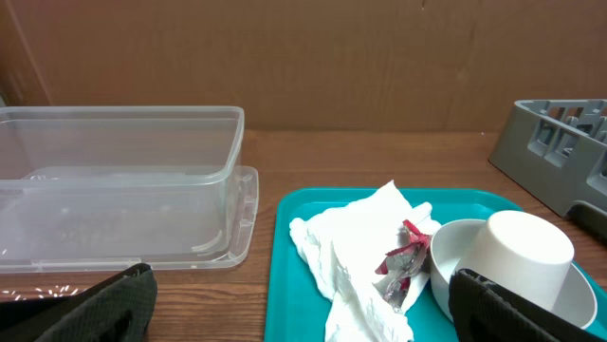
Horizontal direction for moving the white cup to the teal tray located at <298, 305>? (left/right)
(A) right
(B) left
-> B
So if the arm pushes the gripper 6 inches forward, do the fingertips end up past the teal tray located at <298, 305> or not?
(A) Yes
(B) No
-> A
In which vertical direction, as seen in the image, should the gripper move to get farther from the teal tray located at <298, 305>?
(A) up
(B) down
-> A
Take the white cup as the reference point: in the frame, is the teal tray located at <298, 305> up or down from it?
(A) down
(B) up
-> A
